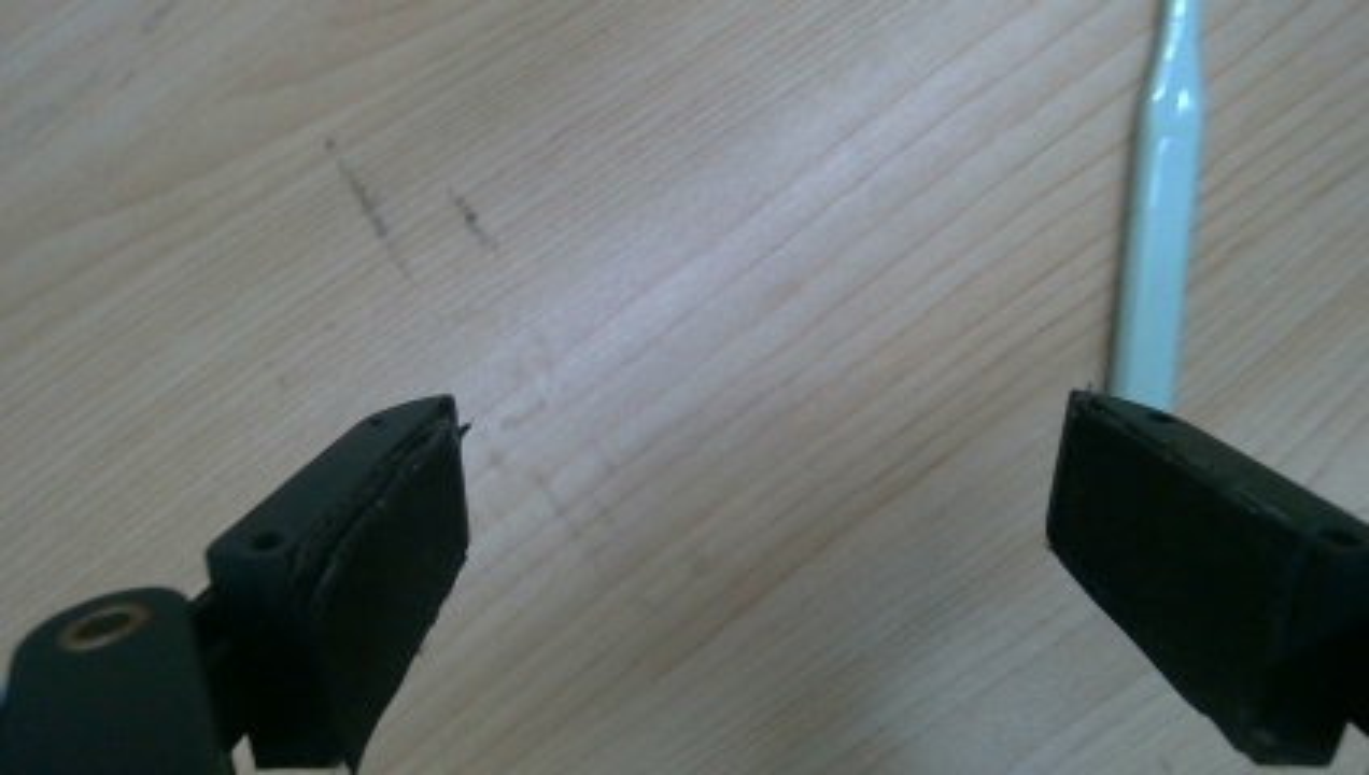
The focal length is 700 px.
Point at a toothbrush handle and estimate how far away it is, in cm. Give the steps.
Location: (1160, 243)
Endpoints: (1129, 199), (1193, 206)
Size in pixels = √((1193 − 1129)² + (206 − 199)²) = 64 px
True size ≈ 1.4 cm
Distance = focal length × true size ÷ size in pixels = 700 × 1.4 ÷ 64 = 15.3 cm
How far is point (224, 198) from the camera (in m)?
0.179
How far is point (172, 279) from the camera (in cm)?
18.0
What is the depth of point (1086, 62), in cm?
16.4
